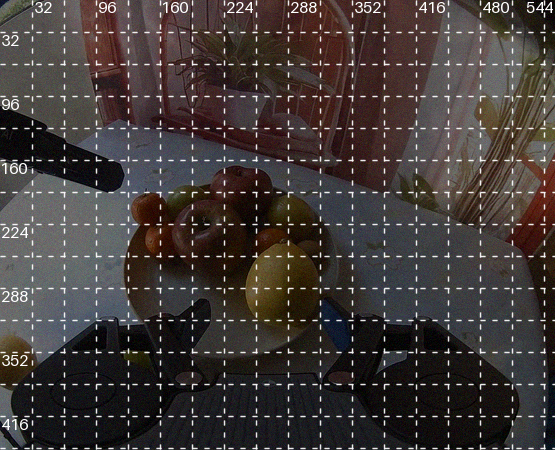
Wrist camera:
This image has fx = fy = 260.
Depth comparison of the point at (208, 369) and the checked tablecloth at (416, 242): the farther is the checked tablecloth at (416, 242).
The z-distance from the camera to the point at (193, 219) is twenty centimetres.
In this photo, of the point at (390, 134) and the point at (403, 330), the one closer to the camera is the point at (403, 330).
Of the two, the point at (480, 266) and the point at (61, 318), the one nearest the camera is the point at (61, 318).
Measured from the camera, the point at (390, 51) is twenty-seven centimetres away.
